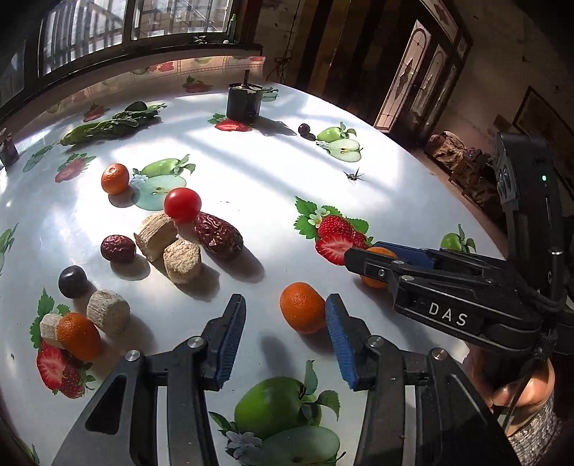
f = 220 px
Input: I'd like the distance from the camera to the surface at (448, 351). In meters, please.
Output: ~0.146m.
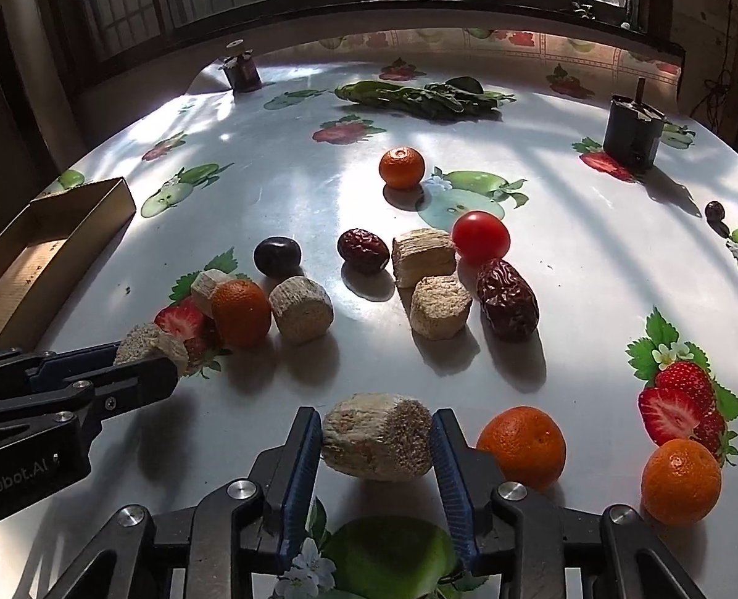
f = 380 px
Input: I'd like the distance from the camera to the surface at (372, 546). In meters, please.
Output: ~0.116m.
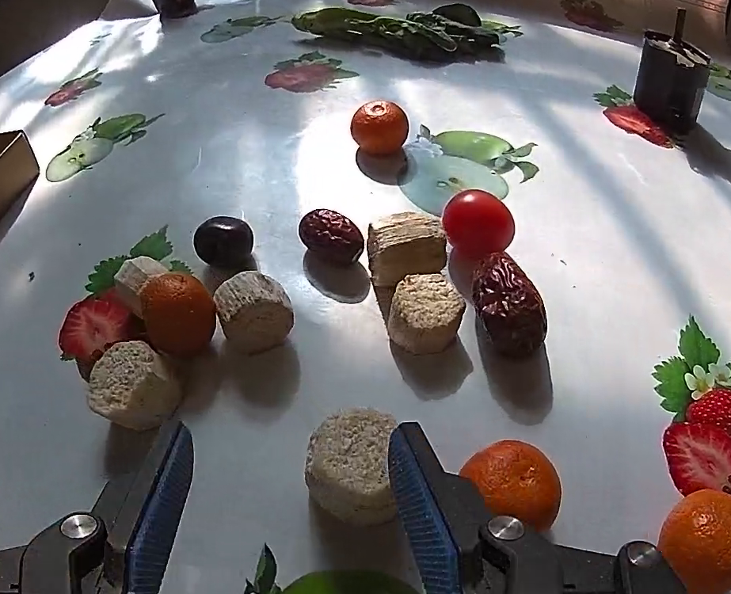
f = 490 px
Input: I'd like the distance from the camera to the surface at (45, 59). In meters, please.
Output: ~0.486m.
